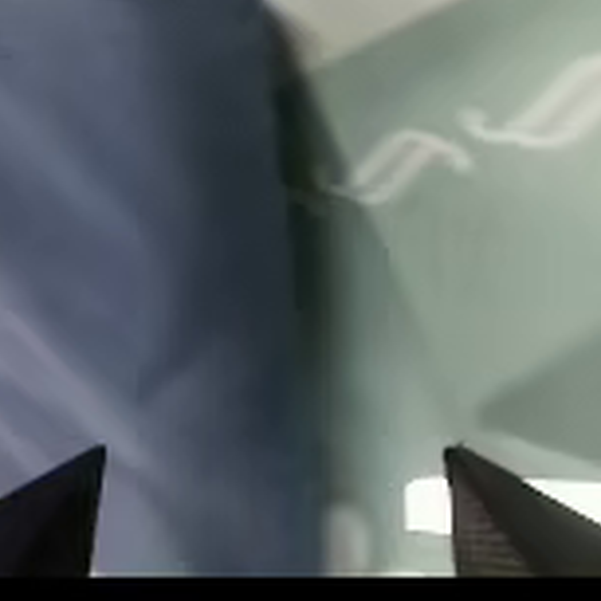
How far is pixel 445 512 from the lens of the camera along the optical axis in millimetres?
193

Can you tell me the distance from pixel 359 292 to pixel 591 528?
6.0cm

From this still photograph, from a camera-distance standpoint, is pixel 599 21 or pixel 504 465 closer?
pixel 599 21

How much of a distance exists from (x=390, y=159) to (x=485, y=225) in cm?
2.1

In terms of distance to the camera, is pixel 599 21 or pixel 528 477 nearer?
pixel 599 21

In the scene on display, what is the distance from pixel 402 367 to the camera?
0.181 meters

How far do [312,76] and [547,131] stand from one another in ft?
0.149

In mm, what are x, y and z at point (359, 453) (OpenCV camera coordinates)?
(13, 34, 202)

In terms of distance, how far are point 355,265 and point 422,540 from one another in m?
0.067

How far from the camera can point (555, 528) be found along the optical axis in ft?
0.497

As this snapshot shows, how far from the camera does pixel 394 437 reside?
0.192m

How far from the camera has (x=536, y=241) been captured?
0.147 metres

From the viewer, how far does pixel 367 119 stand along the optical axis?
158 millimetres

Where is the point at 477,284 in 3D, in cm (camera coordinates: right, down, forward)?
(3.1, -0.3, 15.9)

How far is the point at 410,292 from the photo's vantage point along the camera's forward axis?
0.170 meters

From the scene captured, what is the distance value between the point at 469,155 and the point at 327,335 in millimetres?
58

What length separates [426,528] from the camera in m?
0.199

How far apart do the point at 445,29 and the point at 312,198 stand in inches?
1.82

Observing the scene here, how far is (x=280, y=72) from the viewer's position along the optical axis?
166mm

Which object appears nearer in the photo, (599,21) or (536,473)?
(599,21)

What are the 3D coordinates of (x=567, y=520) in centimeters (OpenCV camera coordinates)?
(4.5, 3.7, 15.4)
